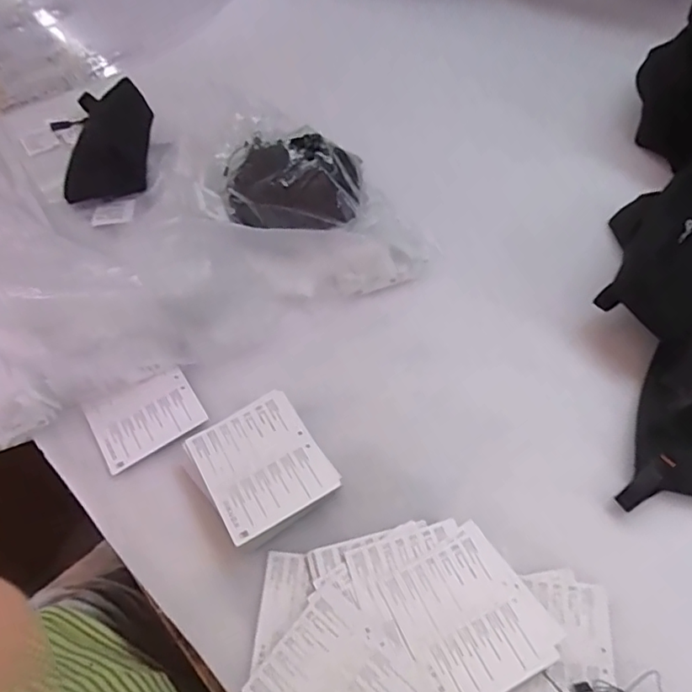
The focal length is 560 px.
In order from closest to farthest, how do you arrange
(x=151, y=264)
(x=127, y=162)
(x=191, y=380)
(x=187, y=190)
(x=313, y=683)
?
(x=313, y=683) → (x=151, y=264) → (x=191, y=380) → (x=187, y=190) → (x=127, y=162)

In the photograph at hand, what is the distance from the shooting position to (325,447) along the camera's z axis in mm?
504

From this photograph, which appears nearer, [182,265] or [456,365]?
[182,265]

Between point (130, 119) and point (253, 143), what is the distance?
0.491 feet

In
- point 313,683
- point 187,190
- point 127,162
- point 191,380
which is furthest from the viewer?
point 127,162

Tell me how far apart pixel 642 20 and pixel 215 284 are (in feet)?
3.56

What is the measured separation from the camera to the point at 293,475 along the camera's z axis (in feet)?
1.47

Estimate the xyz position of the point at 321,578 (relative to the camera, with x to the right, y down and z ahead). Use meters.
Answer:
(-0.018, 0.172, 0.414)

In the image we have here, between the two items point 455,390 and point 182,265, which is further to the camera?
point 455,390

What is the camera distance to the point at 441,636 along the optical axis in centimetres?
39.2

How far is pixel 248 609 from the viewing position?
0.41 m

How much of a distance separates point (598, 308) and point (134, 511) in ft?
1.50

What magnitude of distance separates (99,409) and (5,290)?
0.13 meters

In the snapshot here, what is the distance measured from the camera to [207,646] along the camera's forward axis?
1.307 feet

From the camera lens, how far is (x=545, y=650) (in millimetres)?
387

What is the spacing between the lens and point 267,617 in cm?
40.5

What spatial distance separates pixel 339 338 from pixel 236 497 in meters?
0.18

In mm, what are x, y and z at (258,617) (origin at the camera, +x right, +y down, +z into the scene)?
(-64, 196, 405)

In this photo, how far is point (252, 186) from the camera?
573 mm

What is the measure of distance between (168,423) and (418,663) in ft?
0.90

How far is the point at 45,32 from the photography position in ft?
2.62

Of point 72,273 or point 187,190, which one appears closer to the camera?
point 72,273

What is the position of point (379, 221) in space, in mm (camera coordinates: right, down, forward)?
(35, -129, 584)
